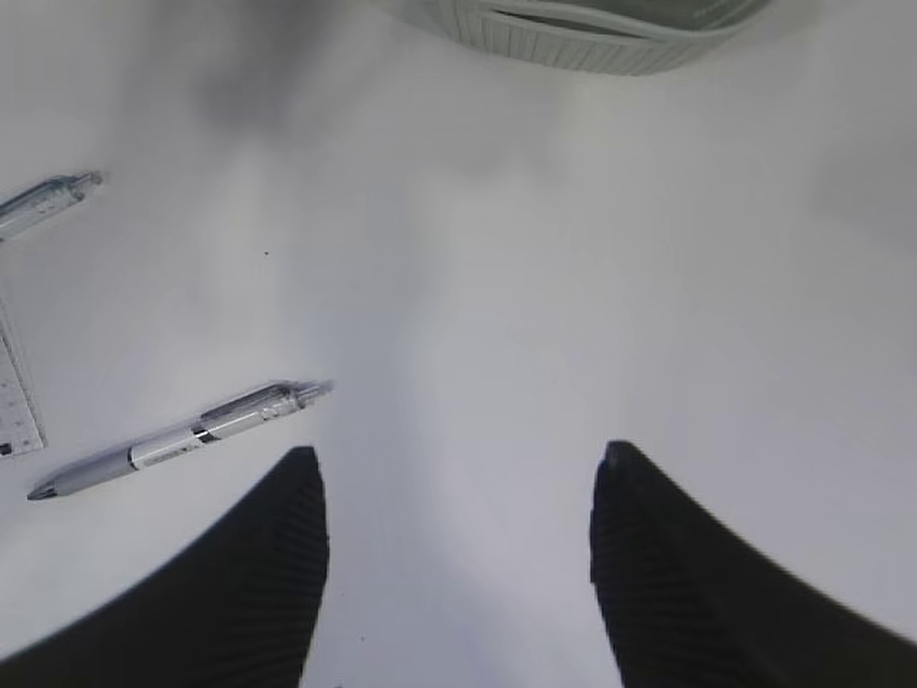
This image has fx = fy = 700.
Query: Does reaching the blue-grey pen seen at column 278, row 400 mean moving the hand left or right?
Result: Left
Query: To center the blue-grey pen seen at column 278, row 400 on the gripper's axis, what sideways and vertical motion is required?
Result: 8.1 cm to the left, 10.2 cm down
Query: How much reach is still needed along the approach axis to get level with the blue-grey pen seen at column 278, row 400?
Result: Around 19.2 cm
